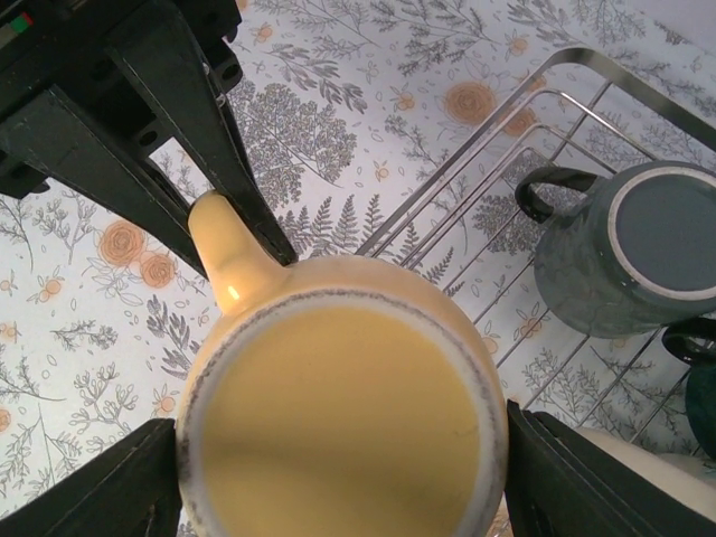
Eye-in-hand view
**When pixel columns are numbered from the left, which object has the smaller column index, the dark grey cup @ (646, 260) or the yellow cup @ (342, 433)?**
the yellow cup

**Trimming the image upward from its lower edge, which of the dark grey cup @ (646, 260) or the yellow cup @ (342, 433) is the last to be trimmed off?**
the dark grey cup

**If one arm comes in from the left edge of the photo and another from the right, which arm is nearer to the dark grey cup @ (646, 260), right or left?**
right

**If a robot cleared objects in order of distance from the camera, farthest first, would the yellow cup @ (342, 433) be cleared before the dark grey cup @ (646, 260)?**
no

